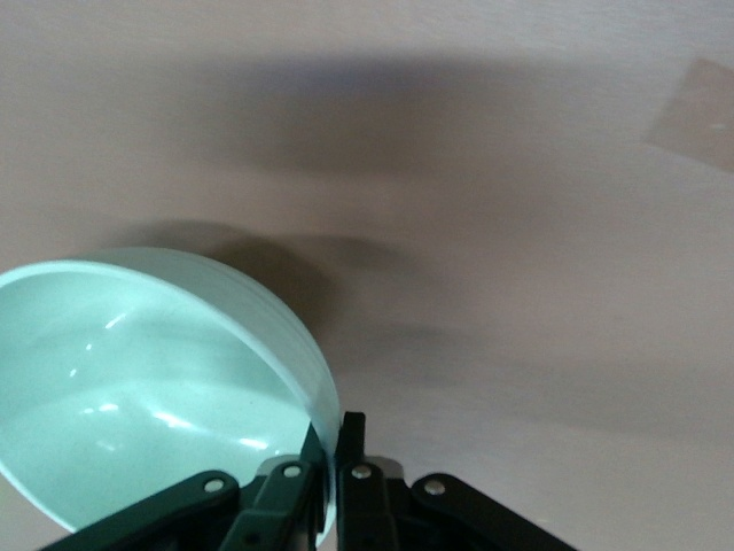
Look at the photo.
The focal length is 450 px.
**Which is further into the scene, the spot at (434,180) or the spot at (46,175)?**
The spot at (46,175)

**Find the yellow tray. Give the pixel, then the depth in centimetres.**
Not found

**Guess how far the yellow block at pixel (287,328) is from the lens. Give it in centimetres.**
Can't see any yellow block

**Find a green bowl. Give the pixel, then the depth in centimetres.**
(137,379), 17.9 centimeters

